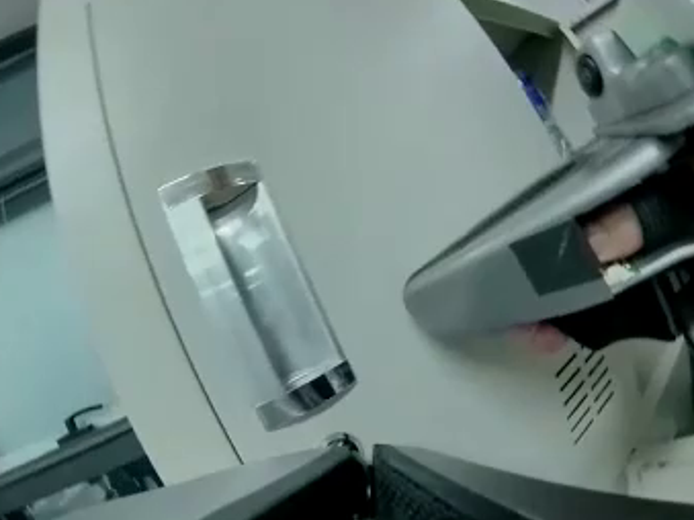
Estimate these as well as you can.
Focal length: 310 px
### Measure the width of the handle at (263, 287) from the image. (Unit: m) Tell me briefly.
The handle at (263, 287) is approximately 0.040 metres in width.

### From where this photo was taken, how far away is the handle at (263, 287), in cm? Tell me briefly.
The handle at (263, 287) sits 11.8 centimetres from the camera.

